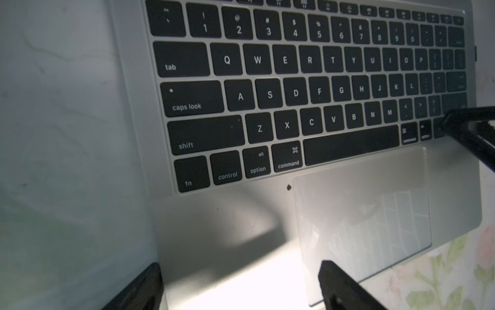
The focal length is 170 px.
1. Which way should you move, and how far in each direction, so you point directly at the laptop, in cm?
right by 3.3 cm and up by 7.2 cm
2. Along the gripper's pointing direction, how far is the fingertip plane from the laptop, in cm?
5.8 cm
